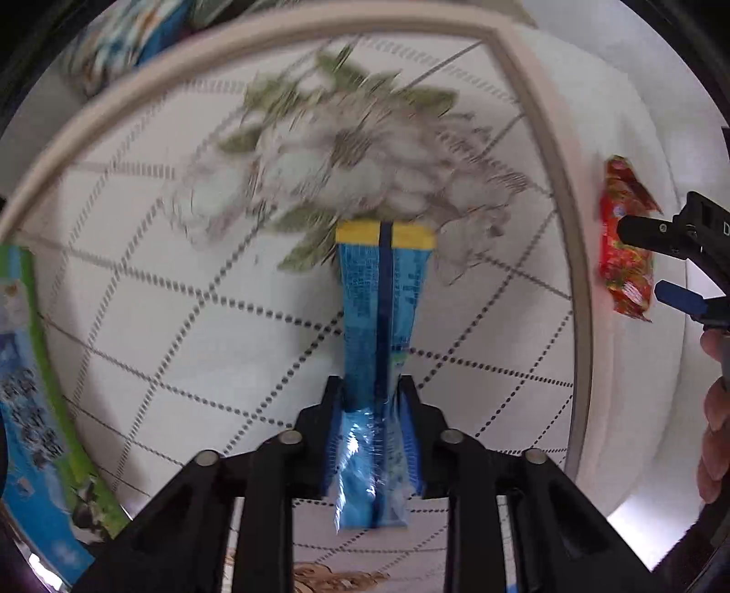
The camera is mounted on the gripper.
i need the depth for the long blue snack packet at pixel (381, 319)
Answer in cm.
10.7 centimetres
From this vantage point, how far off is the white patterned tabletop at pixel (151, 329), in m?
0.110 metres
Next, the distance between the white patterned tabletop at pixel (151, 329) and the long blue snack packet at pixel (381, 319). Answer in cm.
11.4 centimetres
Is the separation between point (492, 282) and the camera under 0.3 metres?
yep
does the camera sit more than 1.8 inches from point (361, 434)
yep
